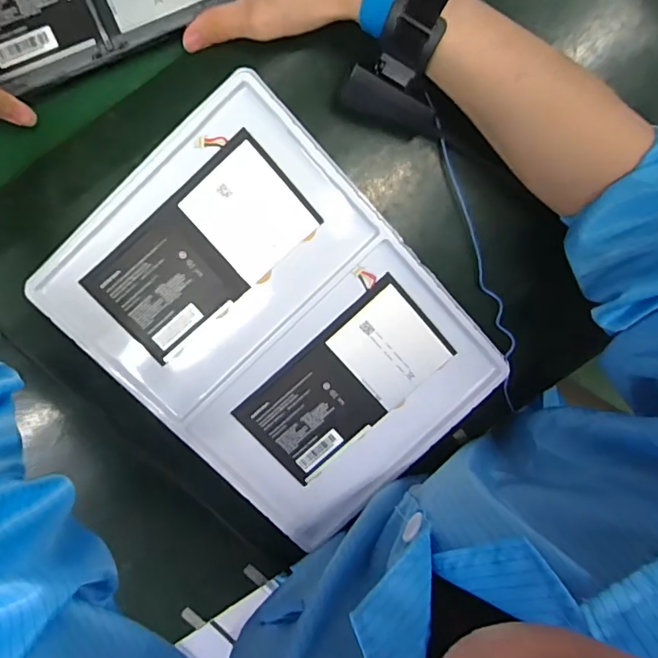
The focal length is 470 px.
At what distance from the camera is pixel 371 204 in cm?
37.1

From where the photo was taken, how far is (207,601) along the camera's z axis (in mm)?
426

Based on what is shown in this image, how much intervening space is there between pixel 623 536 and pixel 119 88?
436mm

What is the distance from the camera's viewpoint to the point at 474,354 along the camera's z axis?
0.398 meters

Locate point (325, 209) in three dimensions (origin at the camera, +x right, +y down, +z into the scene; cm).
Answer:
(-0.3, -9.4, 37.2)

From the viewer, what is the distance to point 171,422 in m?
0.382

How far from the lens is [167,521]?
423 millimetres

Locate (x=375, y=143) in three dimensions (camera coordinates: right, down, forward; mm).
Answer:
(36, -144, 367)

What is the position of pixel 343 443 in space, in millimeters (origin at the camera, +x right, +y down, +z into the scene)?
(12, 98, 405)

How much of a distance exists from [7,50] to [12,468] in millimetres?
285

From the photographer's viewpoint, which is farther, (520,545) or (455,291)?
(455,291)

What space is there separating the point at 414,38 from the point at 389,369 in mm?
238

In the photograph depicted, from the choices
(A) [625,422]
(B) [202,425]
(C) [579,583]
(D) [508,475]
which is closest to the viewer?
(C) [579,583]

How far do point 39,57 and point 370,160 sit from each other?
24.8cm

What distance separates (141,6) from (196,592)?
0.475 metres

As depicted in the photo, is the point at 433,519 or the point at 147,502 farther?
the point at 147,502

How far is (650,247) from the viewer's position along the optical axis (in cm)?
28.1

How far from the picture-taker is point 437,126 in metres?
0.366

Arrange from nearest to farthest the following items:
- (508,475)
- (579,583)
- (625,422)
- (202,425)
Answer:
(579,583) → (625,422) → (508,475) → (202,425)

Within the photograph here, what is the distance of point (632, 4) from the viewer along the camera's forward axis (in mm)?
404

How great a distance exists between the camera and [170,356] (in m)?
0.384

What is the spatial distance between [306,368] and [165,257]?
0.469ft

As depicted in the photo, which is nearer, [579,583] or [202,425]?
[579,583]
